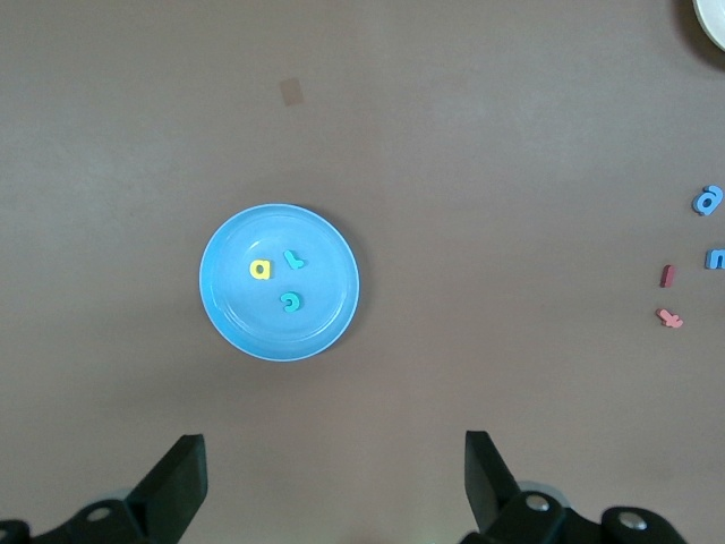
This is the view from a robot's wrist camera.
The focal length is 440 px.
Query: Which has the larger depth value, pixel x=497, y=228 or pixel x=20, y=476? Tell me briefly.
Result: Pixel x=20, y=476 is further.
Query: From the camera, how far is pixel x=31, y=163? Roughly is fine. Tell me briefly.
Result: The camera is 545 mm from pixel x=31, y=163.
Query: So how far away from us is pixel x=185, y=351 in this picture? Roughly is fine. Tell me briefly.
Result: Roughly 588 mm.
Query: How far into the scene is pixel x=204, y=176, counting from the camera? Roughly is fine. Tell me briefly.
Result: Looks like 543 mm.
